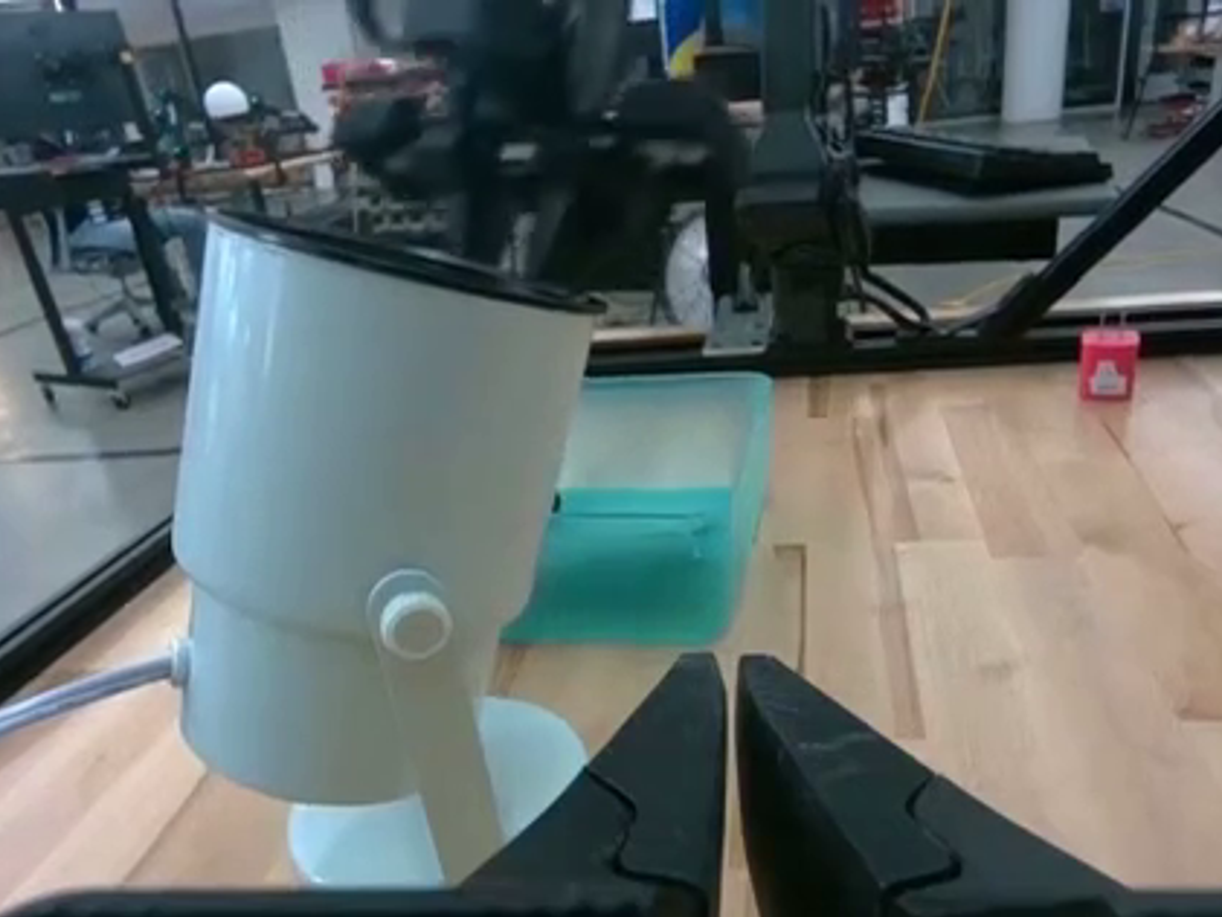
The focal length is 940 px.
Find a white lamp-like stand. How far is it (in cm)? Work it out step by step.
Pixel: (372, 523)
Edges: (174, 547), (537, 559)
Apparent size = √((537 - 174)² + (559 - 547)²) = 363 px
Physical size ≈ 9.5 cm
Distance from the camera = focal length × physical size / apparent size = 940 × 9.5 / 363 = 24.6 cm
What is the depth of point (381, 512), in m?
0.23
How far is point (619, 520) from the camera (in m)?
0.44
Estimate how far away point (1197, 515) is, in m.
0.49
